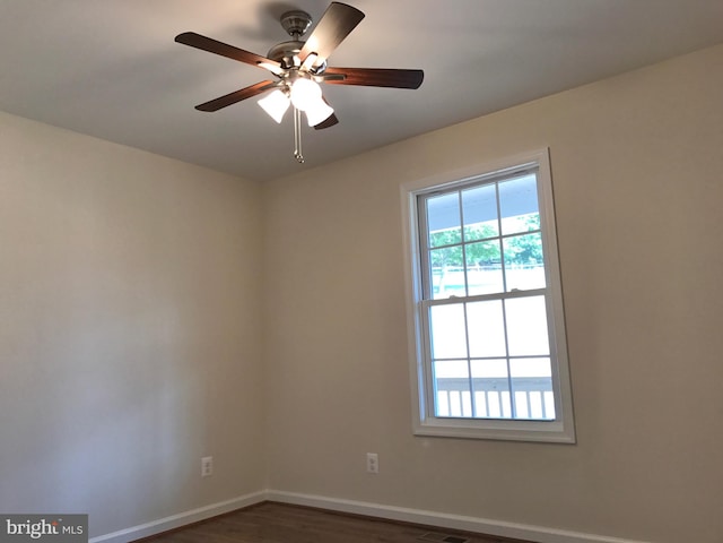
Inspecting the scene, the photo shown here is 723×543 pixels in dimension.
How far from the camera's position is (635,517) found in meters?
2.81

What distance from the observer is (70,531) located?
3.13 m

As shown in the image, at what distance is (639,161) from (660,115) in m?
0.25

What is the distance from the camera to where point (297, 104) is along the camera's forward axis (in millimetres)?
2273

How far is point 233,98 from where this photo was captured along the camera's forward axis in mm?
2463

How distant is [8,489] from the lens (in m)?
2.95

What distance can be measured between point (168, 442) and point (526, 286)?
2.54 meters

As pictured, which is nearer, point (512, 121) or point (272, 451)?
point (512, 121)

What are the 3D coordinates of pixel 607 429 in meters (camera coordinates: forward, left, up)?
(2.92, -1.29, -0.83)

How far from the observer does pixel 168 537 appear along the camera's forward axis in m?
3.49

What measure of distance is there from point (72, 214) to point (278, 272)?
61.9 inches

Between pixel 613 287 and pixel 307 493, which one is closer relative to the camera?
pixel 613 287

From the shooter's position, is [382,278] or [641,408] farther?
[382,278]

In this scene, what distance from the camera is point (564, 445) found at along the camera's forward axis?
9.98 ft

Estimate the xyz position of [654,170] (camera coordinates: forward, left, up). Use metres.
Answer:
(2.91, -1.53, 0.53)

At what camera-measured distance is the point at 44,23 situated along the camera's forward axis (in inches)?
93.4

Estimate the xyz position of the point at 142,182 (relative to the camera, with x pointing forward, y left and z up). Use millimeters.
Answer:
(3807, 1494, 606)

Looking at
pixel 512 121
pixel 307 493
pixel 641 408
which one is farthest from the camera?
pixel 307 493

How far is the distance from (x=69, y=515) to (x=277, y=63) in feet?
8.95

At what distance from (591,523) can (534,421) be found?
0.57m

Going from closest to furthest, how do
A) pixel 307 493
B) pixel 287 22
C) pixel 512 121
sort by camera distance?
pixel 287 22 → pixel 512 121 → pixel 307 493

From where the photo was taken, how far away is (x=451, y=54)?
9.05 ft

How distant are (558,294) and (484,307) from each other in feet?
1.60
